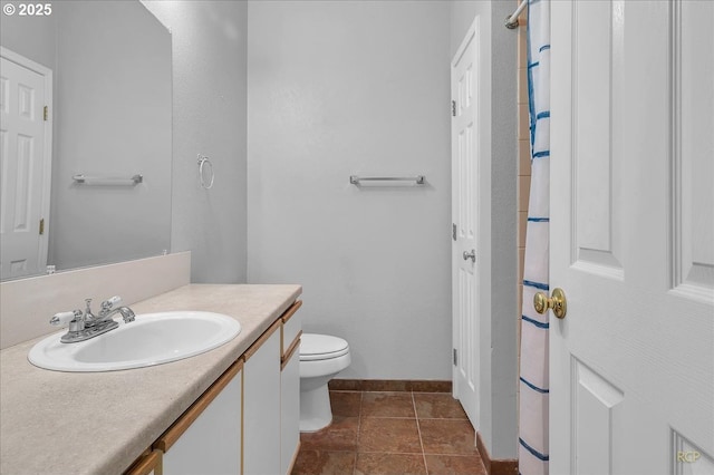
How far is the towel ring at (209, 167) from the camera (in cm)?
199.0
